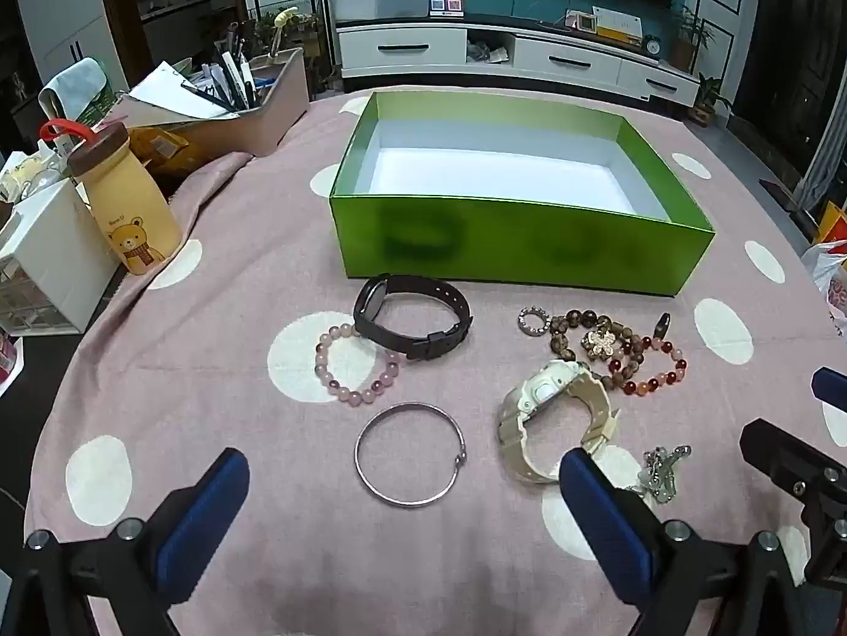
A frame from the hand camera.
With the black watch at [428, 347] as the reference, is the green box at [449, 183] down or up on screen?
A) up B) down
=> A)
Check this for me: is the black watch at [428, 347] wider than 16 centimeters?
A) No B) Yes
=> A)
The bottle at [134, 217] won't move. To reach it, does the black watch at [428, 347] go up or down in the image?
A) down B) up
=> B)
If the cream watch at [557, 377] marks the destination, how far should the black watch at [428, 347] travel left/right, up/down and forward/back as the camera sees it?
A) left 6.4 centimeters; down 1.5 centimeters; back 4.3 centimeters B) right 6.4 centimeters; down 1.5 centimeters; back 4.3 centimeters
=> B)
